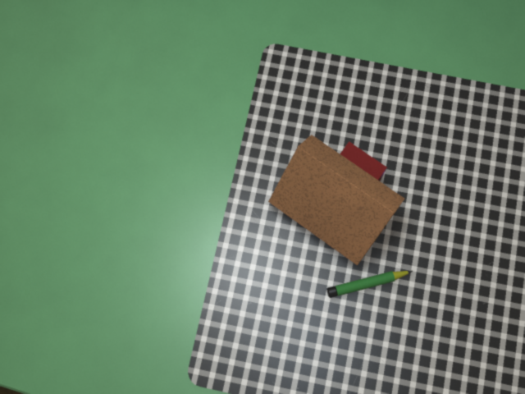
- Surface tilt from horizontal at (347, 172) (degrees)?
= 39
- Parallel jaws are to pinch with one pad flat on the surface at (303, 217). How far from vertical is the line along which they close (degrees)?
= 50
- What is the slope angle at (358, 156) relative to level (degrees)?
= 0
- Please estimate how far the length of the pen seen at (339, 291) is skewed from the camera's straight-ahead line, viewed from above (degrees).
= 79
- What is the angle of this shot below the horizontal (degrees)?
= 74
